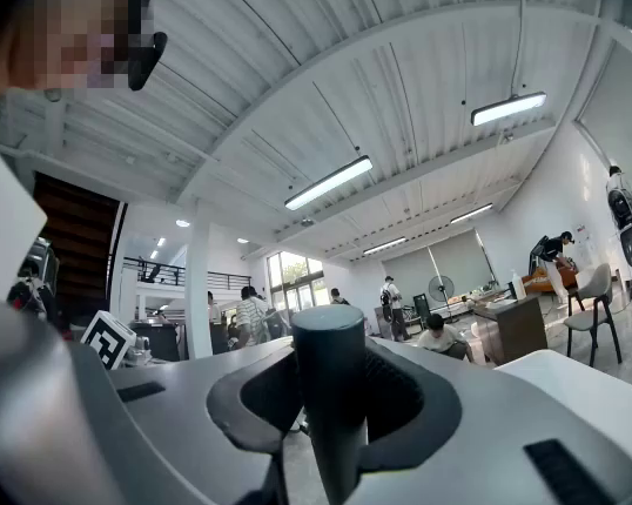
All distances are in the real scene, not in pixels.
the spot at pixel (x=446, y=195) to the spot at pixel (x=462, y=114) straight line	2.21m
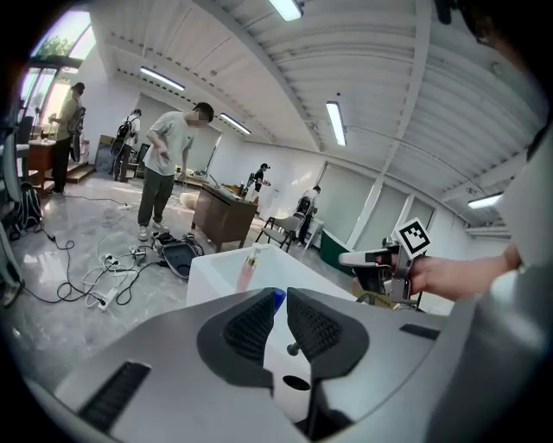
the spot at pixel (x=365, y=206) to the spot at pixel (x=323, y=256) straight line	1.85m
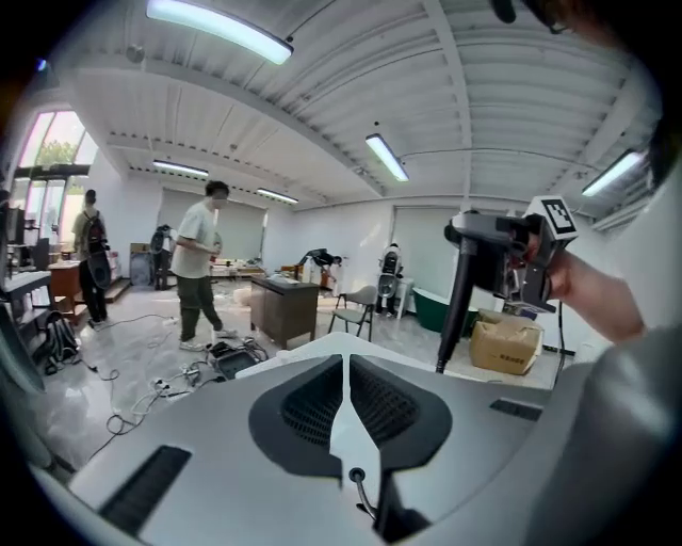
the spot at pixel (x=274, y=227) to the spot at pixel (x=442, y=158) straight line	5.14m
